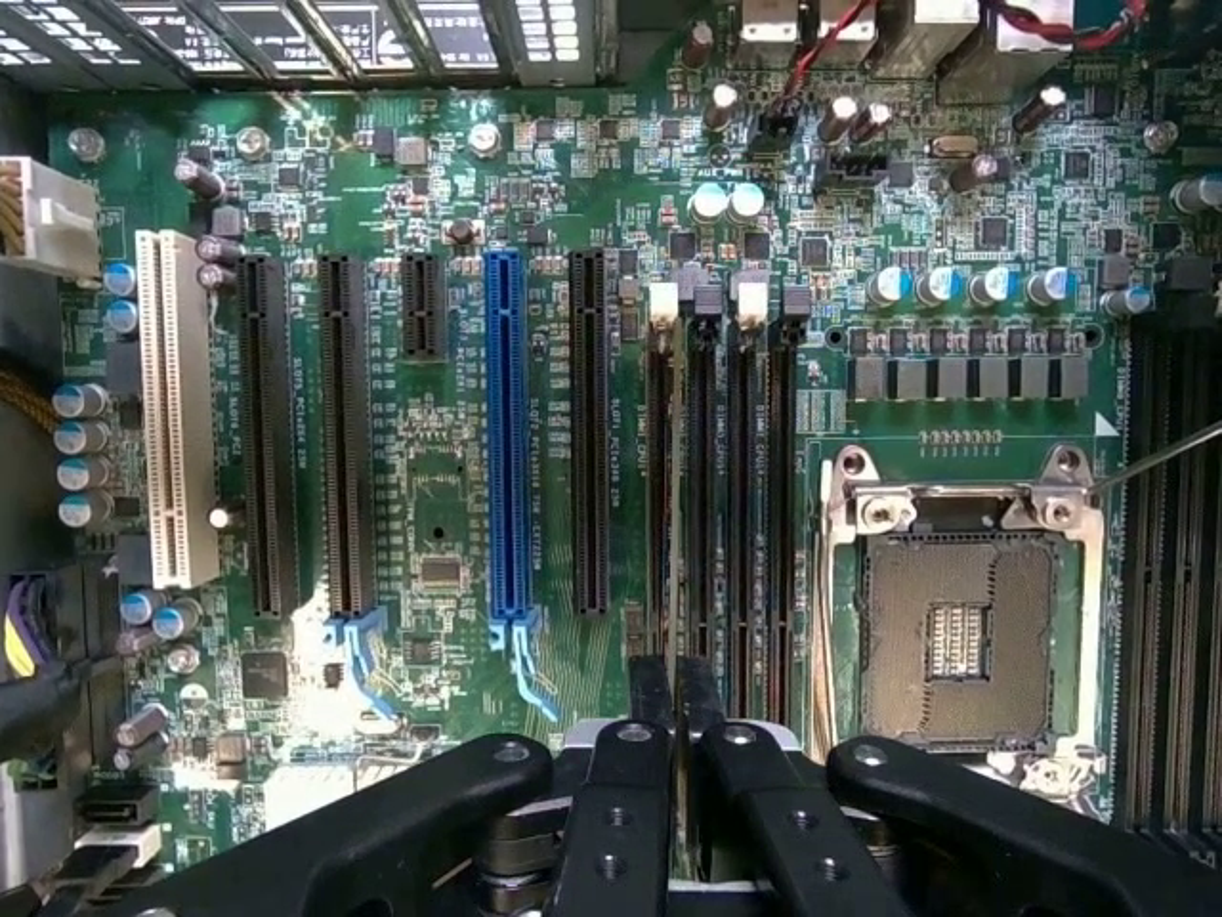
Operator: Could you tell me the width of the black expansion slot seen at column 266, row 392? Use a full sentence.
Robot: The real-world width of the black expansion slot seen at column 266, row 392 is close to 1.1 cm.
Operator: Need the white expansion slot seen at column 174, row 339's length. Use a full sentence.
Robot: Tip to tip, the white expansion slot seen at column 174, row 339 measures about 8.3 cm.
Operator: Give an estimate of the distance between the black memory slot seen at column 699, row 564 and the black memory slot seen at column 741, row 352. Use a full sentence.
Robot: The black memory slot seen at column 699, row 564 and the black memory slot seen at column 741, row 352 are 5.4 cm apart.
